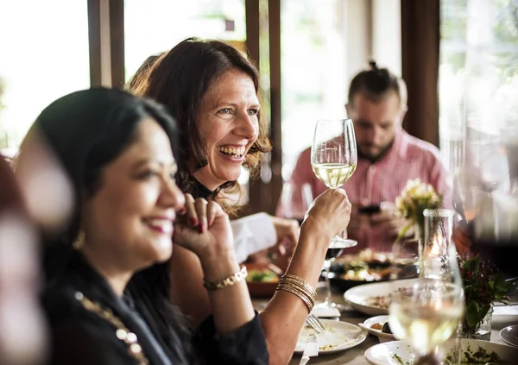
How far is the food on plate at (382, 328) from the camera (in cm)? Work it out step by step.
Edge pixels: (370, 326), (392, 333)
Physical size ≈ 5.7 cm
Size in pixels = √((392 - 370)² + (333 - 326)²) = 23 px
Focal length ≈ 680 px
Distance from the camera = focal length × physical size / size in pixels = 680 × 5.7 / 23 = 168.5 cm
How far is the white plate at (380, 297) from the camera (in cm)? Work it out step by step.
Edge pixels: (343, 295), (412, 286)
Physical size ≈ 21.4 cm
Size in pixels = √((412 - 343)² + (295 - 286)²) = 70 px
Distance from the camera = focal length × physical size / size in pixels = 680 × 21.4 / 70 = 207.9 cm
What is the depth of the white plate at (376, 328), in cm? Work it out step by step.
Edge pixels: (358, 326), (388, 316)
Physical size ≈ 7.8 cm
Size in pixels = √((388 - 358)² + (326 - 316)²) = 32 px
Distance from the camera = focal length × physical size / size in pixels = 680 × 7.8 / 32 = 165.8 cm
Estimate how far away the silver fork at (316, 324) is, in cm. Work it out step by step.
Edge pixels: (307, 315), (323, 331)
Physical size ≈ 5.8 cm
Size in pixels = √((323 - 307)² + (331 - 315)²) = 23 px
Distance from the camera = focal length × physical size / size in pixels = 680 × 5.8 / 23 = 171.5 cm
